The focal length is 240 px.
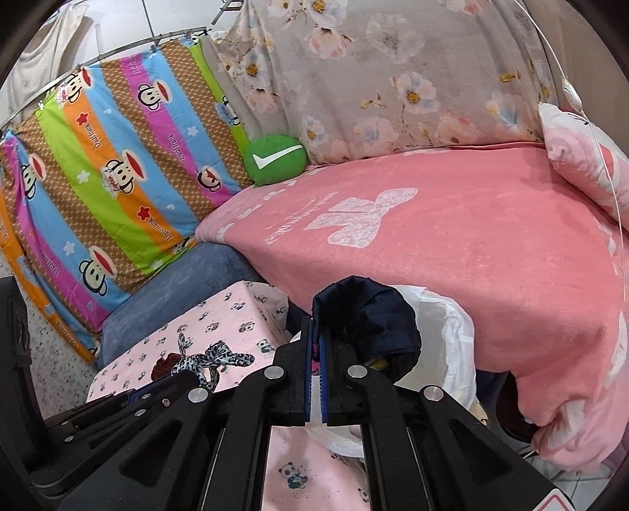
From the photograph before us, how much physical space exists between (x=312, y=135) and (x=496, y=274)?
3.682 ft

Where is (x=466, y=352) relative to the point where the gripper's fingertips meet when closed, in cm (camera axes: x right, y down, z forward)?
(16.9, 6.3, 9.6)

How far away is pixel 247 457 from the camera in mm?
45

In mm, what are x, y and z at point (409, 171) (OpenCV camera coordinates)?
(294, -294, 695)

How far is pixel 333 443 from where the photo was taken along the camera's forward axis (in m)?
0.207

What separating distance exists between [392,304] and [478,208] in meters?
0.429

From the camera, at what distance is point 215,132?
1.105m

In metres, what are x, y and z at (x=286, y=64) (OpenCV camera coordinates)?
(-0.140, -0.949, 0.860)

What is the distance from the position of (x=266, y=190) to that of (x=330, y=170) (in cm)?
34.5

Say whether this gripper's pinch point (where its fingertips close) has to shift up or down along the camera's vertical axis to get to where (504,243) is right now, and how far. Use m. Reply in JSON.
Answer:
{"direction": "up", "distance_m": 0.070}

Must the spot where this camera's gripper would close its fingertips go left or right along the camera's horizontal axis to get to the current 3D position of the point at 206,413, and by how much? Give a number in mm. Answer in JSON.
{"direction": "left", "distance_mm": 35}

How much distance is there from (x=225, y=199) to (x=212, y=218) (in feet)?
0.530

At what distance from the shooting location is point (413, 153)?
849mm

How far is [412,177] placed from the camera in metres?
0.651

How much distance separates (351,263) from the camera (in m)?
0.446

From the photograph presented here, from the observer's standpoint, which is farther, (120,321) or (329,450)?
(120,321)

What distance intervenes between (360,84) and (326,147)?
412mm

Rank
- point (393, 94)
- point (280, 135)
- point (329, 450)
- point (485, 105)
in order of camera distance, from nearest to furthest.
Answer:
1. point (329, 450)
2. point (485, 105)
3. point (393, 94)
4. point (280, 135)

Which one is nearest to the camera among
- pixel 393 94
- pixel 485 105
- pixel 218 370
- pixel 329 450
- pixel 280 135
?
pixel 329 450

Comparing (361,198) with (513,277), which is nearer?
(513,277)

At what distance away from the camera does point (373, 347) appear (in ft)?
0.350

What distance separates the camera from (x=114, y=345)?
2.003ft

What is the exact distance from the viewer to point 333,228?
0.558 meters

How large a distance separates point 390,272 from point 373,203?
0.275 meters

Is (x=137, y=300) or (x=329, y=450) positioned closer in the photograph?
(x=329, y=450)

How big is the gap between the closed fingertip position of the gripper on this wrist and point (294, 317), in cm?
65.3

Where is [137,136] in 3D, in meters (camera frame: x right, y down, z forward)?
(-0.829, -0.594, 0.780)
